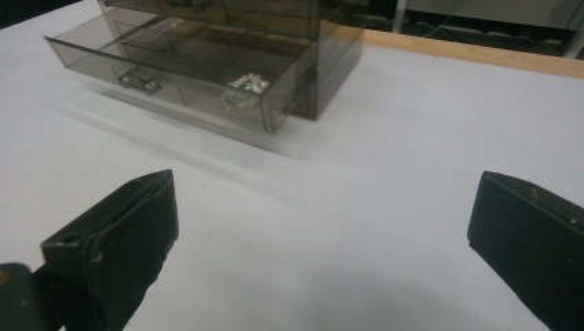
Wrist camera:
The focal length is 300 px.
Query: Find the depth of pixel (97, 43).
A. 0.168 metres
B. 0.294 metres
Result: B
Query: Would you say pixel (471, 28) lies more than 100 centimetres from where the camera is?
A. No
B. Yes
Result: B
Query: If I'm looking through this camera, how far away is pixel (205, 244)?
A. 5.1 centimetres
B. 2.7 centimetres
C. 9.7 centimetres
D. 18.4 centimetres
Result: D
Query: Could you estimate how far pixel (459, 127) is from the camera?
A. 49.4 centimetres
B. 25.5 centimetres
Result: B
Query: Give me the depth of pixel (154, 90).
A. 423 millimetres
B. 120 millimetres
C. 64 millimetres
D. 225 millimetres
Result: D
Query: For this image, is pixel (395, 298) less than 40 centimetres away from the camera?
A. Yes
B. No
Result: A
